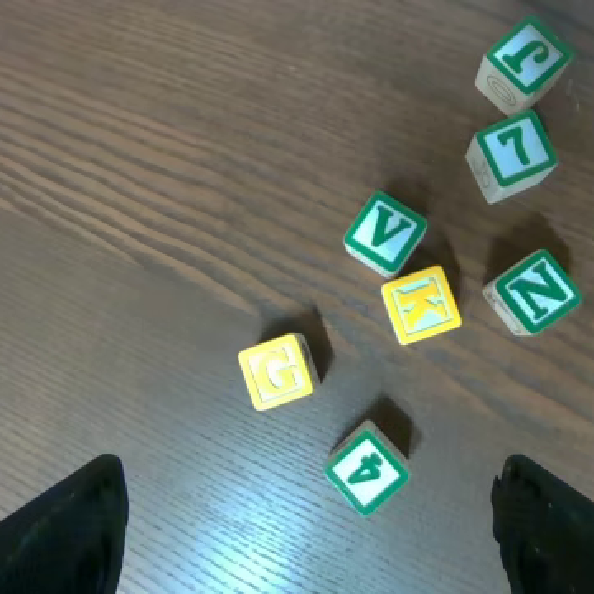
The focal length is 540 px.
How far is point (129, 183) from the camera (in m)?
0.308
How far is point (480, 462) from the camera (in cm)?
26.9
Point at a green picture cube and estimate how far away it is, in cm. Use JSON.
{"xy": [388, 230], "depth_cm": 25.5}
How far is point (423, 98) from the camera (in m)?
0.288
